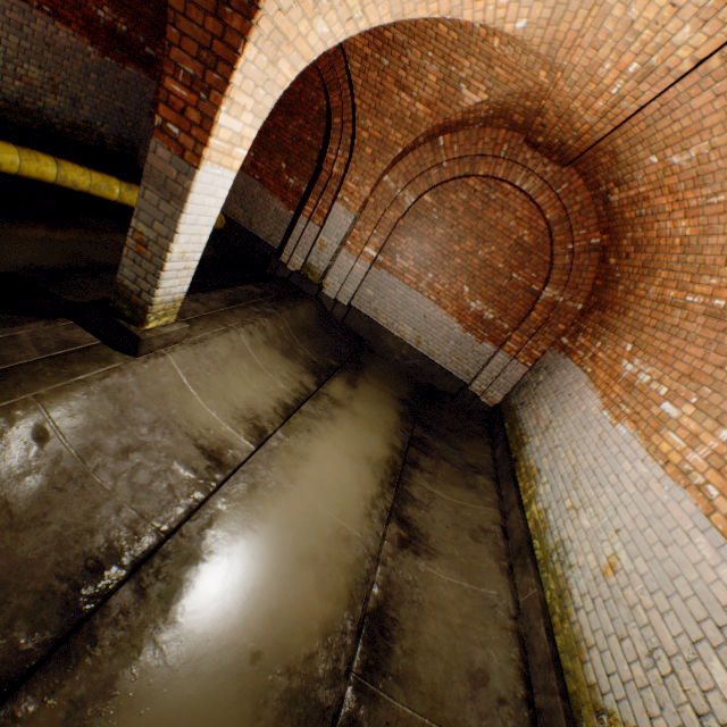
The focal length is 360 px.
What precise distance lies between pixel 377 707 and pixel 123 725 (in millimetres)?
1555

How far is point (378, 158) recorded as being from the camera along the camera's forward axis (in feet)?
21.2

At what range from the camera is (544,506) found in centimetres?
429

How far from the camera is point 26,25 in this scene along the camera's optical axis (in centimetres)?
529

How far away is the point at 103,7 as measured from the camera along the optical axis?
19.4ft

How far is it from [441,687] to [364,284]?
22.2ft

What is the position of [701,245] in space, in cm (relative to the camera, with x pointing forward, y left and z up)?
(362, -337, 117)

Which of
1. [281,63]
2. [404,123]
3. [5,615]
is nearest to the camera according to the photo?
[5,615]

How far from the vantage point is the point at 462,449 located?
6.10 metres

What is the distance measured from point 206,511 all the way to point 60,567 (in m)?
1.04

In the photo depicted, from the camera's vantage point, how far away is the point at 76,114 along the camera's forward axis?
6.54m

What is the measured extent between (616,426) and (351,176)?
583 cm

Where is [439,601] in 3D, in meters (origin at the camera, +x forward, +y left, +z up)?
(3.43, -0.71, -2.24)

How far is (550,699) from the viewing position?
269 centimetres

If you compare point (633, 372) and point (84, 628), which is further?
point (633, 372)

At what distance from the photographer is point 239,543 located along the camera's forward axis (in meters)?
3.06

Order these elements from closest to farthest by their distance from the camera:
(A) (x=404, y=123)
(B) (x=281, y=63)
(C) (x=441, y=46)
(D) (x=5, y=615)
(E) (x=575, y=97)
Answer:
(D) (x=5, y=615)
(B) (x=281, y=63)
(E) (x=575, y=97)
(C) (x=441, y=46)
(A) (x=404, y=123)

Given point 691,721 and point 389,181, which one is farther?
point 389,181

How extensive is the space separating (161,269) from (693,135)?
16.1 feet

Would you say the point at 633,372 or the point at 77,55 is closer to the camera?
the point at 633,372

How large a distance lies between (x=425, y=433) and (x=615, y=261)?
4021mm

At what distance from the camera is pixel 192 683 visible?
2.21 meters

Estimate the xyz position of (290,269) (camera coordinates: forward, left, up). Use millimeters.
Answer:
(7883, 1589, 2032)
